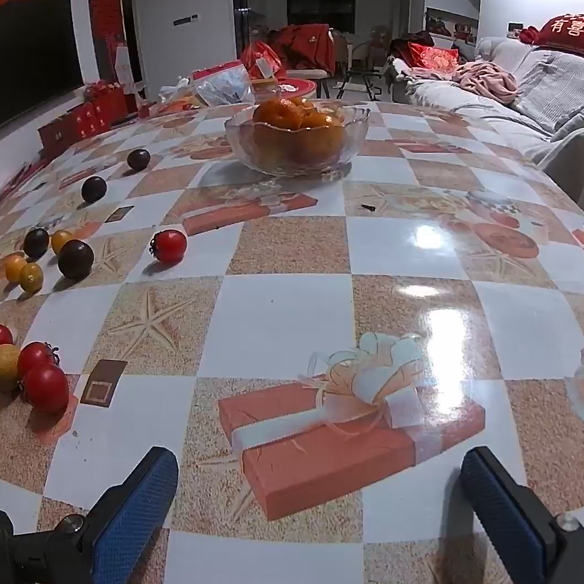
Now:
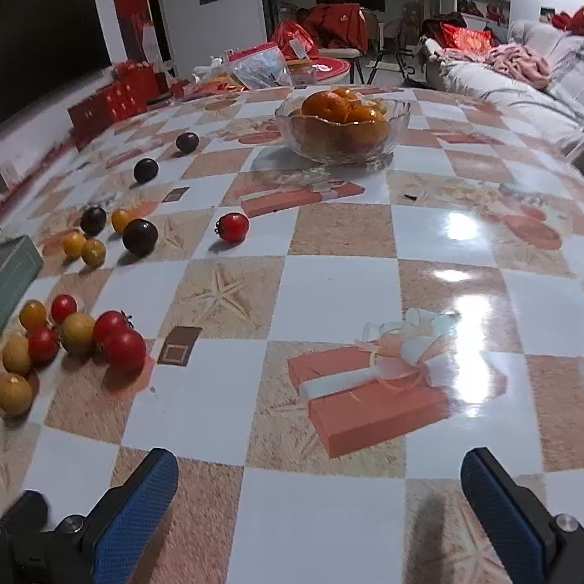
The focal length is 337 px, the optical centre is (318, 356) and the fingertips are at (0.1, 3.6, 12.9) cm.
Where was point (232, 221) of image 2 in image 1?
[168, 239]
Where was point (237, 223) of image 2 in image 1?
[173, 241]
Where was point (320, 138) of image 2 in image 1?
[271, 148]
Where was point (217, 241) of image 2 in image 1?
[153, 262]
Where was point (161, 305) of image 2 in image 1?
[89, 337]
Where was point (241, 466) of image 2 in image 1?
[166, 528]
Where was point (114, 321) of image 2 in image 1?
[38, 354]
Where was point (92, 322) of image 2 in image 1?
[17, 355]
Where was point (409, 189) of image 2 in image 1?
[367, 200]
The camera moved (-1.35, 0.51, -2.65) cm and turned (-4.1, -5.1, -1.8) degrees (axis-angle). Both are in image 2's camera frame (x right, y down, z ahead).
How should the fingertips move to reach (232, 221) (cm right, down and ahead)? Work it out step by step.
In image 1: (168, 239)
Lens distortion: too large to triangulate
Depth by eye ~ 19.7 cm
Right of the camera ~ -5.5 cm
Down from the camera ~ -8.6 cm
Offset = (right, down, depth) - fingertips = (-5.5, -8.6, 19.7) - (0.1, 3.6, 12.9) = (-5.6, -12.2, 6.8) cm
Is that point where the fingertips would close? no
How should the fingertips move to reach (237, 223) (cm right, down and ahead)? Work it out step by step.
In image 1: (173, 241)
Lens distortion: too large to triangulate
Depth by eye ~ 19.8 cm
Right of the camera ~ -5.1 cm
Down from the camera ~ -8.4 cm
Offset = (right, down, depth) - fingertips = (-5.1, -8.4, 19.8) - (0.1, 3.6, 12.9) = (-5.2, -12.0, 6.9) cm
Is that point where the fingertips would close? no
